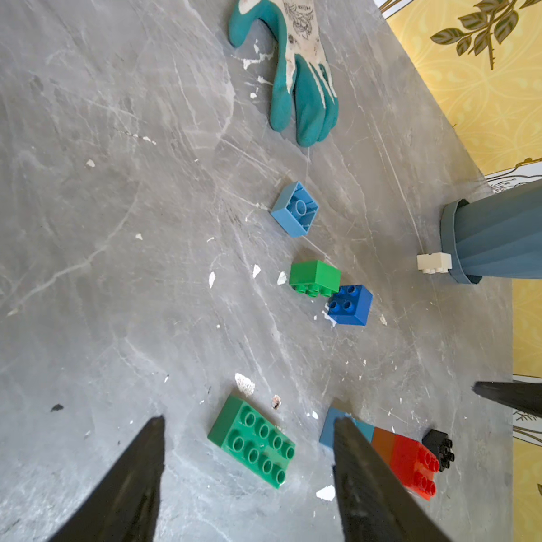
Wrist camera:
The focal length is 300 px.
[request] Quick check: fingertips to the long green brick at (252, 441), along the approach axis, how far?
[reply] About 75mm, forward only.
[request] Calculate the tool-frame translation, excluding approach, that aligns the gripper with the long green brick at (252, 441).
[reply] It's 5mm to the right and 113mm down.
